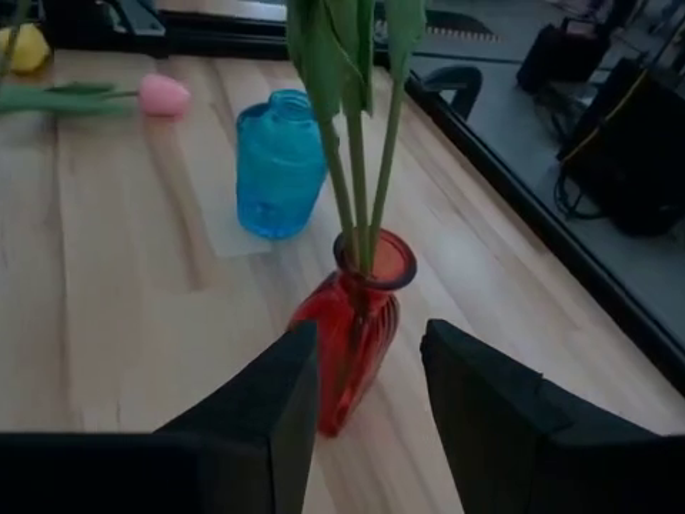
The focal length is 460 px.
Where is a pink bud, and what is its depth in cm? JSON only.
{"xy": [164, 94], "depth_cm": 41.2}
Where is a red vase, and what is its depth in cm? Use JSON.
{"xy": [351, 304], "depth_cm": 20.7}
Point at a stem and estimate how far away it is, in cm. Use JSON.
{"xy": [351, 133], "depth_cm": 14.4}
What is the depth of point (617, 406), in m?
0.31
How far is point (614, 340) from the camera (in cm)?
36.0
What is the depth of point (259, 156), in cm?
30.1
